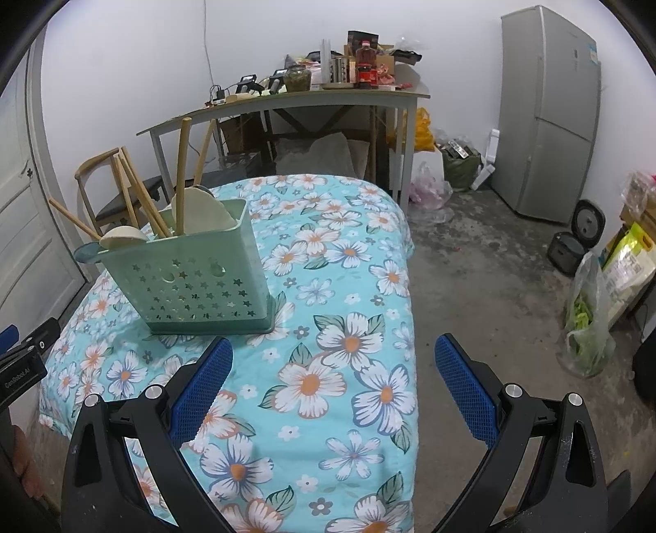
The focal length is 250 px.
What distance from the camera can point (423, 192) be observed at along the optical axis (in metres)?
1.387

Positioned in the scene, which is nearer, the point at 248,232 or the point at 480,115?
the point at 248,232

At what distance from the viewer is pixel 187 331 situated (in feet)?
0.871

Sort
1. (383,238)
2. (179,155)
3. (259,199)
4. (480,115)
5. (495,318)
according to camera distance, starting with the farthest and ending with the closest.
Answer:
(480,115) > (495,318) > (259,199) > (383,238) > (179,155)

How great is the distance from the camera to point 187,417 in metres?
0.063

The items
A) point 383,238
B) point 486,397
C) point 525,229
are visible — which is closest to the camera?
point 486,397

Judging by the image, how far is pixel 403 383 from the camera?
221 millimetres

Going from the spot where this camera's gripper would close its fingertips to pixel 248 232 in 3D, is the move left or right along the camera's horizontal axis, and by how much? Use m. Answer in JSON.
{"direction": "left", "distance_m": 0.079}

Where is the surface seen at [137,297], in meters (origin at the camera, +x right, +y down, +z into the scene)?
(-0.231, 0.032, 0.226)

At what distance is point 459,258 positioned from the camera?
1125 millimetres

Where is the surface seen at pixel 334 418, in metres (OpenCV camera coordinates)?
(-0.001, 0.131, 0.195)

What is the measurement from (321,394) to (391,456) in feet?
0.286

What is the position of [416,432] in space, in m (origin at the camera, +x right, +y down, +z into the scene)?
(0.077, 0.153, 0.193)

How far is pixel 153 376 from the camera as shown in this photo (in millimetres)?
217

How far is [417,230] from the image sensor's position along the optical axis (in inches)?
51.29

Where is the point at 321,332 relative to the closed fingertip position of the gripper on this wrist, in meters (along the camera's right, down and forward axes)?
(-0.016, 0.031, 0.137)

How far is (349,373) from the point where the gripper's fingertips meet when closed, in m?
0.116

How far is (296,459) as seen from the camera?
166 millimetres

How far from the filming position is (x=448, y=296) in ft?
3.128

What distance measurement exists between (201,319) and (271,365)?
3.97 inches

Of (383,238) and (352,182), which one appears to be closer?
(383,238)

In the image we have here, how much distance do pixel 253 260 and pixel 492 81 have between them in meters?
2.259

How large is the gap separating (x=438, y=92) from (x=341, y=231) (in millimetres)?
1885

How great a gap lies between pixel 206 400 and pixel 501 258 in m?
1.388

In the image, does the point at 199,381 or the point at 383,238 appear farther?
the point at 383,238

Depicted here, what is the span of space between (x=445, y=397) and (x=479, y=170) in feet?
5.561

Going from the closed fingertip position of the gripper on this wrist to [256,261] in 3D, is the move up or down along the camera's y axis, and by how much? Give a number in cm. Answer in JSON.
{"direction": "up", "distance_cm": 4.5}
